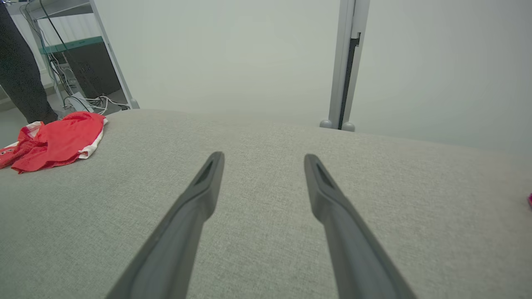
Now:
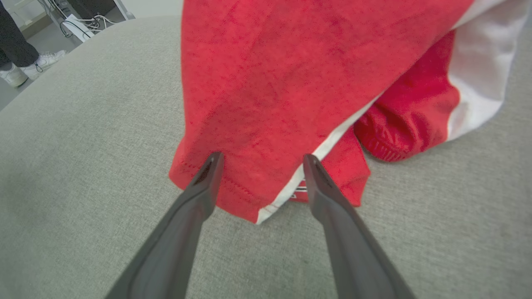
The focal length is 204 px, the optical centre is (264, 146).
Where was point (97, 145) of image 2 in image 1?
[89, 222]
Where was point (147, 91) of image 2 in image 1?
[145, 176]
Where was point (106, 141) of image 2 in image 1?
[98, 219]
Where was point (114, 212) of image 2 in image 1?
[94, 290]
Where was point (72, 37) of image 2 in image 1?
[70, 108]
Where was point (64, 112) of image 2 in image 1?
[61, 186]
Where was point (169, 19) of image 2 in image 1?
[172, 116]
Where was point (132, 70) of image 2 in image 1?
[134, 156]
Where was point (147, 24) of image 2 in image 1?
[153, 117]
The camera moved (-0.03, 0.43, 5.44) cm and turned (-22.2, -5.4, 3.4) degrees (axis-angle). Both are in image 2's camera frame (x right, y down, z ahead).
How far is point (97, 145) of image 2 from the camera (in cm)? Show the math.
In image 1: (89, 222)
Lens distortion: too large to triangulate
Depth ≈ 21.6 cm
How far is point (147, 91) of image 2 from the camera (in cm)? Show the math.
In image 1: (145, 176)
Lens distortion: small
Without the rotation = (145, 176) rotated by (22.2, 5.4, -3.4) degrees = (168, 103)
Disparity in x = 168 − 147 = 21 px
Pixels from centre = 168 − 264 = -96 px
Depth = (focal length × move right − pixels from centre × move ahead) ÷ disparity = (204 × (-0.03) − (-96) × 5.44) ÷ 21 = (-6.12 − (-522.24)) ÷ 21 = 516.12 ÷ 21 = 24.6 cm
